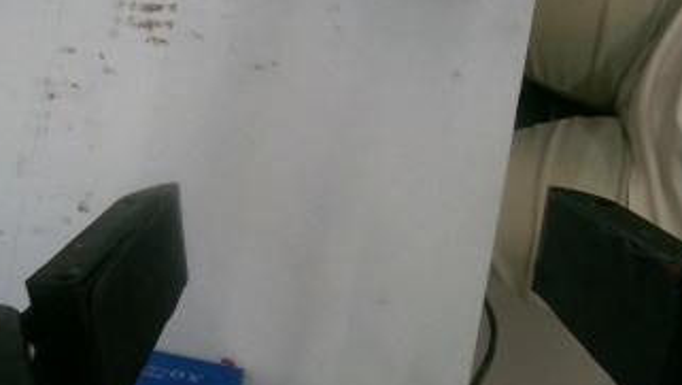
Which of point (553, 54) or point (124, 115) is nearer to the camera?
point (124, 115)

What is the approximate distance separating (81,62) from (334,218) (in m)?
0.196

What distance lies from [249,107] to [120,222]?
221 millimetres

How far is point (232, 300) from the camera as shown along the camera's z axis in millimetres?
289

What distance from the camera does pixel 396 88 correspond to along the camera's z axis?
29.2 cm

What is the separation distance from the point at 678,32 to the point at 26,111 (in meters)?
0.489

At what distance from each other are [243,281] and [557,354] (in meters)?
0.785

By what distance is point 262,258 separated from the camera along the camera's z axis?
0.951 ft

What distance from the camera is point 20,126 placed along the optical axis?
11.45 inches

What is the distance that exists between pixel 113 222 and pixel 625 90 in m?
0.471

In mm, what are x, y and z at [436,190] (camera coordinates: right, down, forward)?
(59, -2, 291)

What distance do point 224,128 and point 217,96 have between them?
21mm

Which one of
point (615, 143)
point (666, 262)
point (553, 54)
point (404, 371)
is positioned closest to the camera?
point (666, 262)

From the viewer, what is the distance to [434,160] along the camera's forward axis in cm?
29.1

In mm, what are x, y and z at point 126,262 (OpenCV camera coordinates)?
(-35, 11, 72)

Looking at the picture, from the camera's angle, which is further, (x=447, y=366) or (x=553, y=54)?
(x=553, y=54)

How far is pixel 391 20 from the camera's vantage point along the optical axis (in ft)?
0.959

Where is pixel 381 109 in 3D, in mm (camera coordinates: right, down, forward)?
(25, -52, 291)

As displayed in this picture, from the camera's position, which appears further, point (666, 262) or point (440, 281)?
point (440, 281)

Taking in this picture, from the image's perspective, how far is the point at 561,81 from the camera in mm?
473

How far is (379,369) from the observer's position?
0.289 m

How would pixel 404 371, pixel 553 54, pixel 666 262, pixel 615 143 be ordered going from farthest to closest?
pixel 553 54, pixel 615 143, pixel 404 371, pixel 666 262

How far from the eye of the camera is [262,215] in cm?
29.0
